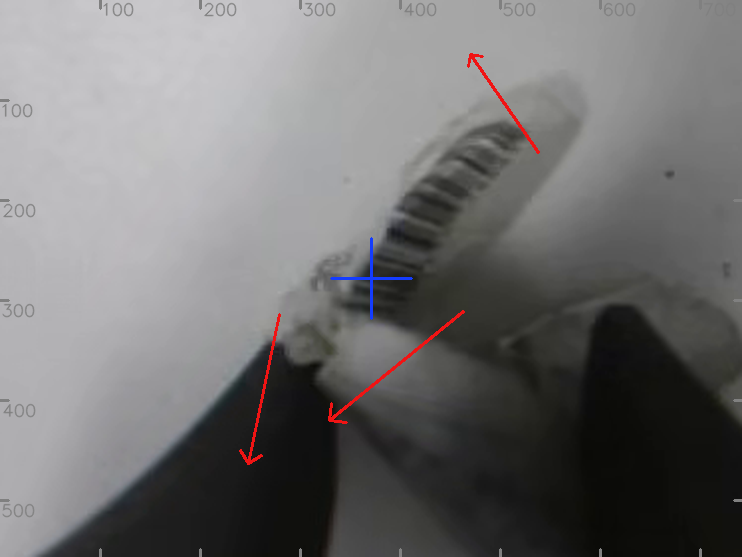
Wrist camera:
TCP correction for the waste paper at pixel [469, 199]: Right by 0.1 centimeters / up by 2.8 centimeters.
